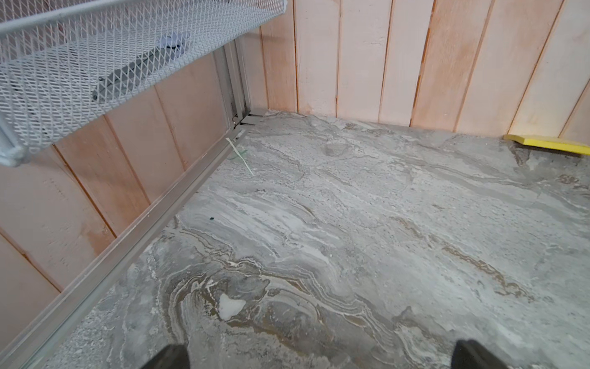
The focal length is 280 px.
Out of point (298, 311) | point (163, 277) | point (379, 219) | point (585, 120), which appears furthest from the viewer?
point (585, 120)

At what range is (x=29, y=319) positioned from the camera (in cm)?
25.4

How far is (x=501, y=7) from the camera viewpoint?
0.314 meters

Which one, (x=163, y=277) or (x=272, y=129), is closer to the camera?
(x=163, y=277)

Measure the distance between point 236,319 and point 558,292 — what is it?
0.248 m

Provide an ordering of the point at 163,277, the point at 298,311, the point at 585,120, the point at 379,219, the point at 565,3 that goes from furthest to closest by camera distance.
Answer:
the point at 585,120
the point at 565,3
the point at 379,219
the point at 163,277
the point at 298,311

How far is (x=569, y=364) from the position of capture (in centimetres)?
16.3

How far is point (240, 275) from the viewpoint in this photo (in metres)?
0.238

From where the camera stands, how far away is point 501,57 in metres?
0.337

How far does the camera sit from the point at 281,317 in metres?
0.208

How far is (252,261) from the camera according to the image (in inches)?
9.71

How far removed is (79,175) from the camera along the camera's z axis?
0.295 meters

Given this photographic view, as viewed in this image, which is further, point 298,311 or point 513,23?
point 513,23

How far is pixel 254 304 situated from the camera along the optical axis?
218 millimetres

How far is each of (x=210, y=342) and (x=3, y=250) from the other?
0.639 feet

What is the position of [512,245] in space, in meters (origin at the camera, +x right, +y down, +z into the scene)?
(0.195, 0.051, 0.233)

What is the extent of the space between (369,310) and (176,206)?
219mm

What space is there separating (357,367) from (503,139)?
343mm

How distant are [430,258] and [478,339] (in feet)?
0.215

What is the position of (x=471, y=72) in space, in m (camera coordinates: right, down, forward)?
(0.235, -0.140, 0.356)

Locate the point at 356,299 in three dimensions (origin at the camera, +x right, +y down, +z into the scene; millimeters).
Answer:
(48, 83, 211)

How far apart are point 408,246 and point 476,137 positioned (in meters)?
0.221

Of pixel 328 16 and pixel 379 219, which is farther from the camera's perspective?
pixel 328 16
